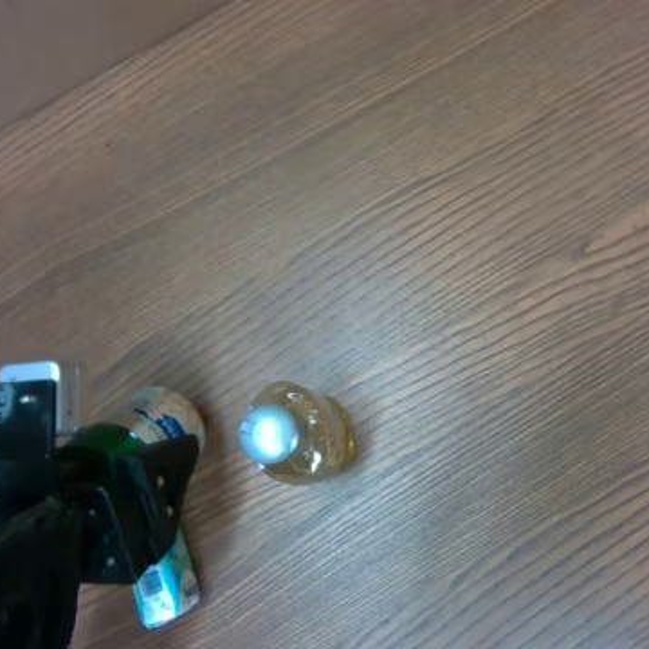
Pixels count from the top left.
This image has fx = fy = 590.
<question>Is the fingertip distance to the bottle seen at [296, 435] shorter than 10 centimetres?
A. Yes
B. No</question>
<answer>B</answer>
